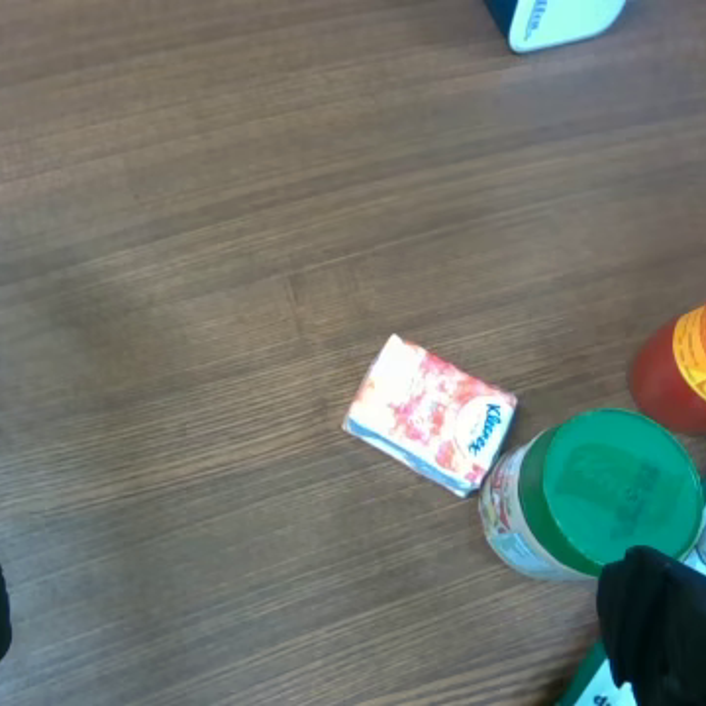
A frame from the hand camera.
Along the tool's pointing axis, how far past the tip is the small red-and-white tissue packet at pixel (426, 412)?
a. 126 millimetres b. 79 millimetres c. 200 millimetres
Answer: c
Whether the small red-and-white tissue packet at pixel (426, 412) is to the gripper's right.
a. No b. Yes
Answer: b
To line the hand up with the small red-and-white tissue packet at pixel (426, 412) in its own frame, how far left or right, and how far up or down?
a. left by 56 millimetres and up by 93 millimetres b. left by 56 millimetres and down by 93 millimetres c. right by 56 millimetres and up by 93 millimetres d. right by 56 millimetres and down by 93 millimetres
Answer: d
